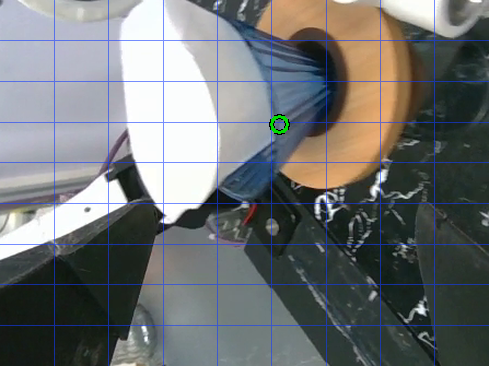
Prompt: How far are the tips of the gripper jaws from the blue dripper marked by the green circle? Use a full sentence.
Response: Right now, the blue dripper marked by the green circle is 6.6cm from the gripper tips.

